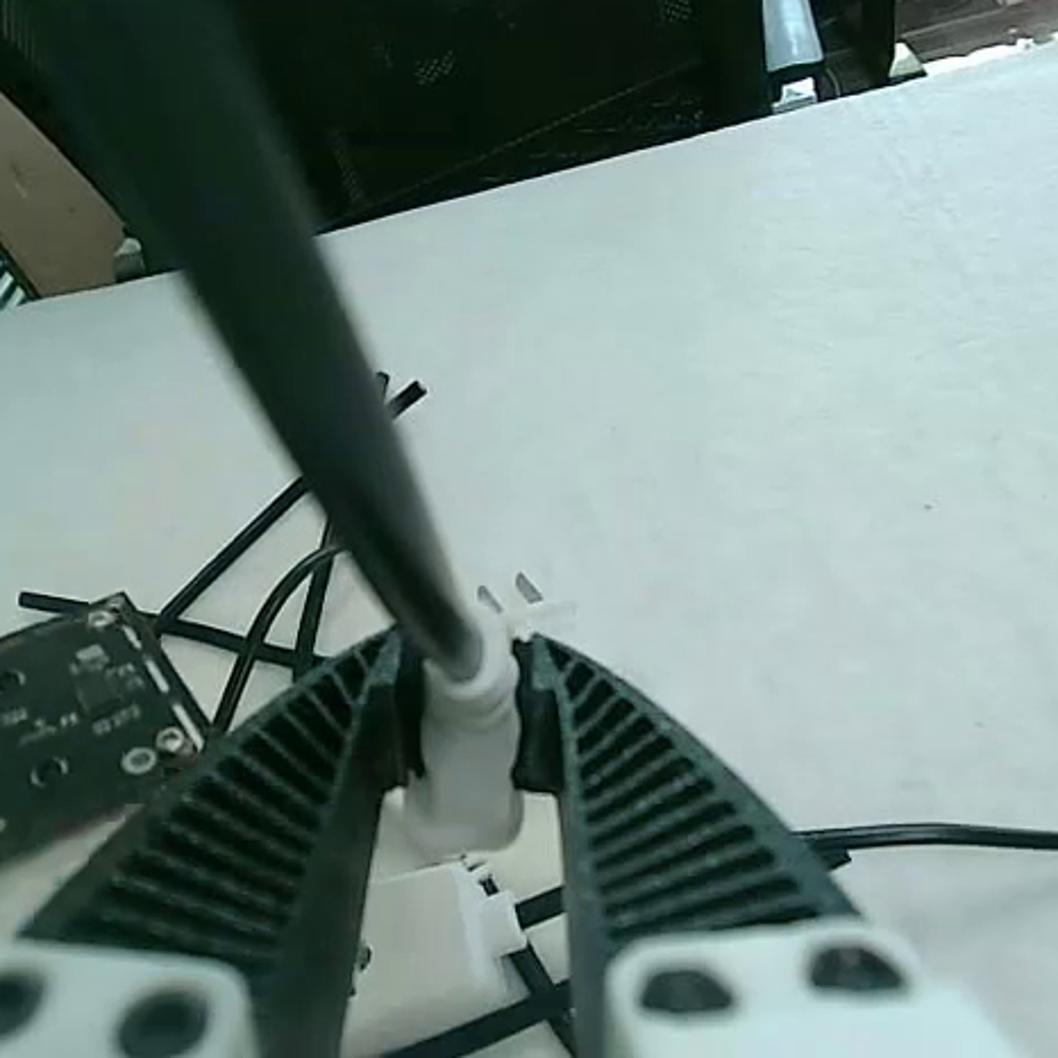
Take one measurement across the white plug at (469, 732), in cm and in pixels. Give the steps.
Real size ~ 1.2 cm
Endpoints: (421, 732), (518, 732)
Apparent size = 518 - 421 = 97 px
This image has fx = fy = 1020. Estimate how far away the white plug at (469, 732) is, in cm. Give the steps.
Distance from the camera = focal length * real size / apparent size = 1020 * 1.2 / 97 = 12.6 cm
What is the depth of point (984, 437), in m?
0.278
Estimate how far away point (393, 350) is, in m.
0.377
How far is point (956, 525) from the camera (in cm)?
26.2
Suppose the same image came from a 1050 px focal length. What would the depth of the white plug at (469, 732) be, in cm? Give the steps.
Distance from the camera = focal length * real size / apparent size = 1050 * 1.2 / 97 = 13.0 cm
